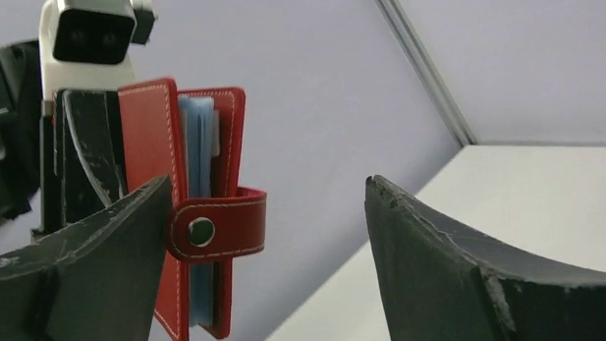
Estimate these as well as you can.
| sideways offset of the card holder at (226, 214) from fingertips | Left by 1.4 centimetres |
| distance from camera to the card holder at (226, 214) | 14.8 centimetres |
